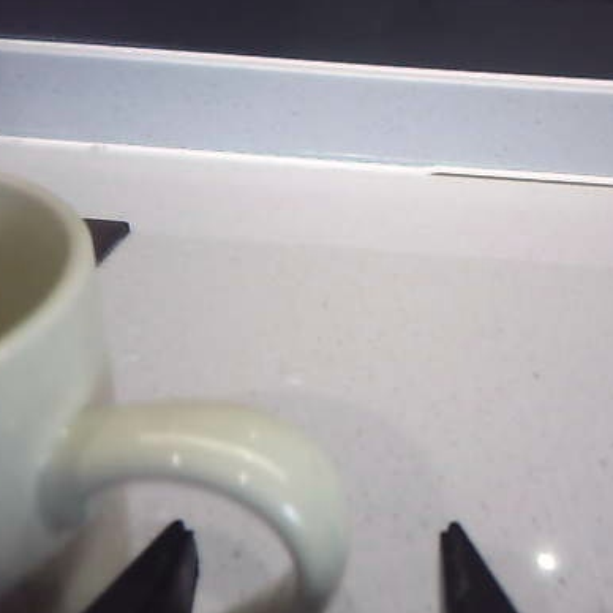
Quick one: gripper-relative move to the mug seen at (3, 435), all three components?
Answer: Left by 3.5 cm, then up by 2.3 cm, then back by 0.2 cm.
